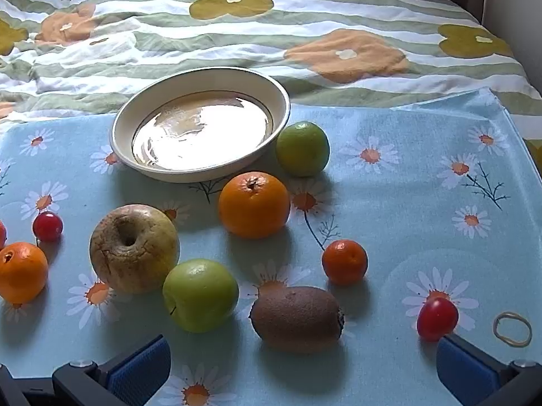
Q1. Would the left-right distance between the red fruit at 439,315 and the kiwi start shrinking if the red fruit at 439,315 rolled toward the left of the picture?
A1. yes

Q2. When shrinking the frame from the left edge only, which survives the crop longest, the kiwi or the red fruit at 439,315?
A2. the red fruit

Q3. Suppose I mirror this picture across its vertical axis. Would the cloth at 451,212 then appear on the right or left?
A3. left

